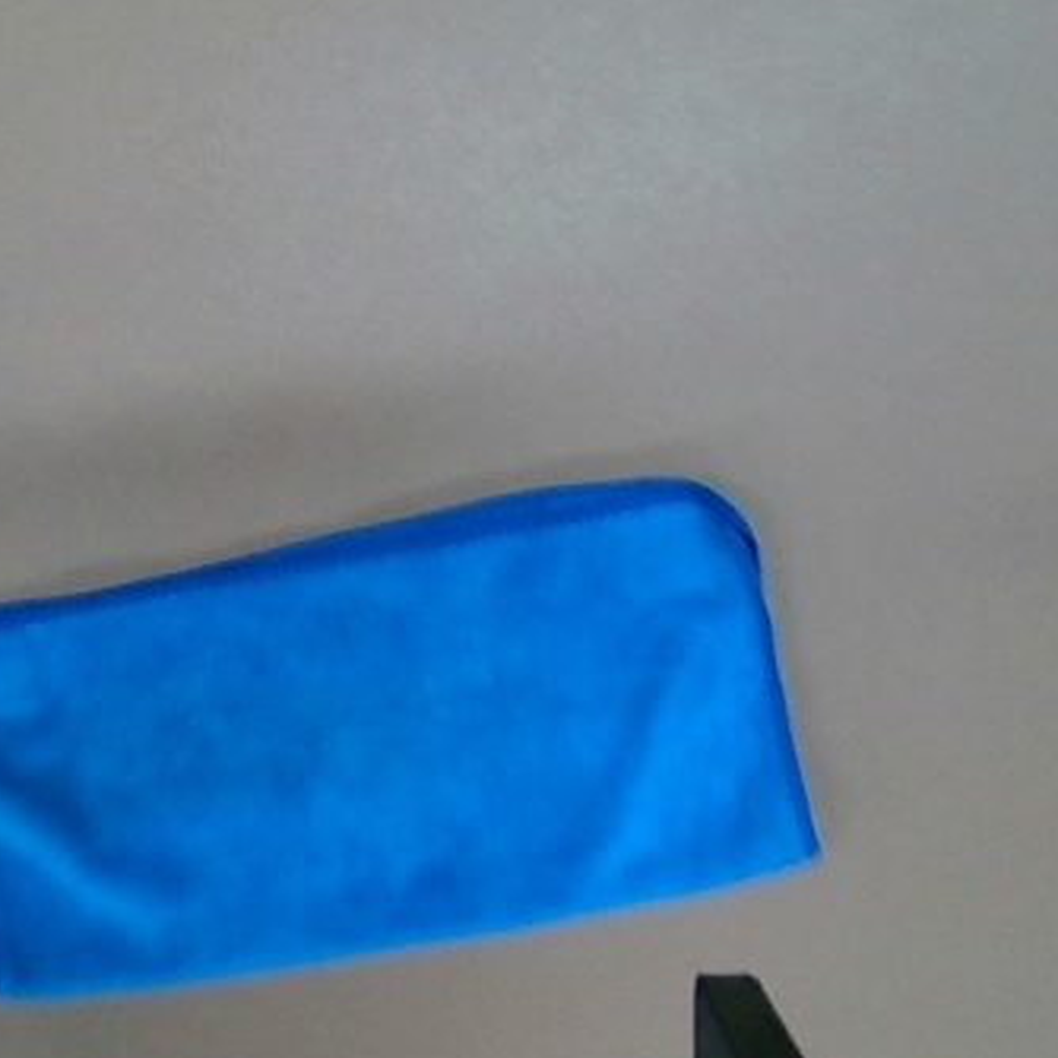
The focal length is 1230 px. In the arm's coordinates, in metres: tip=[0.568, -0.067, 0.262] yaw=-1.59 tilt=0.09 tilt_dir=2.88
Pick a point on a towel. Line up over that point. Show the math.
Towel: at (378, 774)
Going straight down, the gripper lands at: (388, 583)
Offset right in the picture ~ -0.005 m
Offset up in the picture ~ -0.067 m
Picture right, in the arm's axes = (cos(yaw), sin(yaw)) = (cos(-1.59), sin(-1.59)) = (-0.019, -1.000)
Picture up, in the arm's axes = (-sin(yaw), cos(yaw)) = (1.000, -0.019)
Move = offset right * picture right + offset up * picture up = -0.005 * (-0.019, -1.000) + (-0.067) * (1.000, -0.019) = (-0.067, 0.006) m
Target = tip + move = (0.568, -0.067) + (-0.067, 0.006) = (0.501, -0.061) m
Distance to move = sqrt((-0.067)**2 + 0.006**2) = 0.067 m
Lined up already (within 0.02 m)? 0.067 >= 0.02, so no
